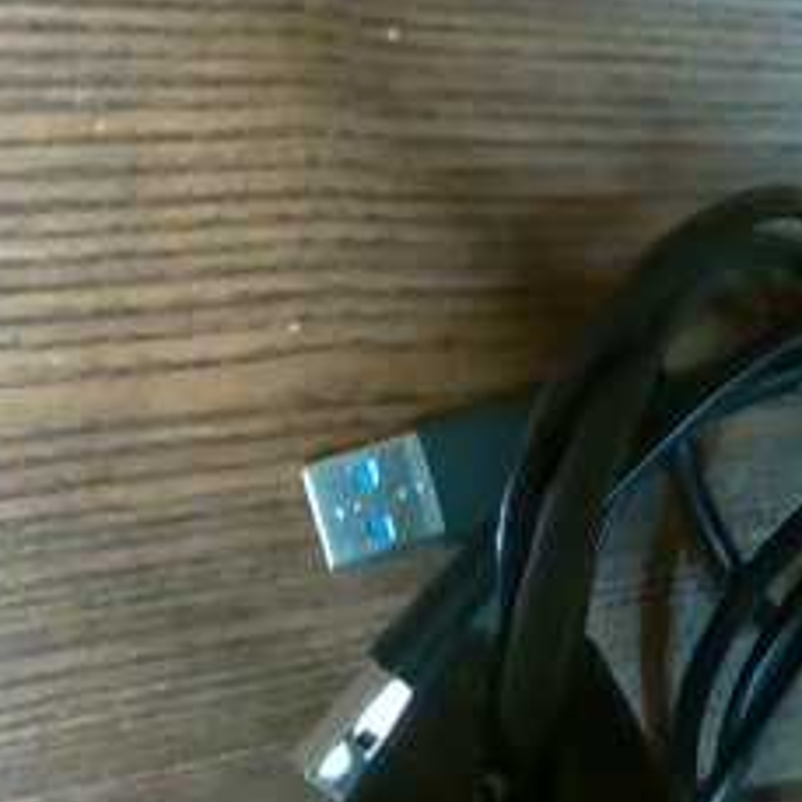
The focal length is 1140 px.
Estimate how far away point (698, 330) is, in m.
0.143
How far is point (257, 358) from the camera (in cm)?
12.1
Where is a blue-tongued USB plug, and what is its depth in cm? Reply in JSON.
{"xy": [404, 502], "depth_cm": 12.5}
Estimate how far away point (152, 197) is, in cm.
11.4
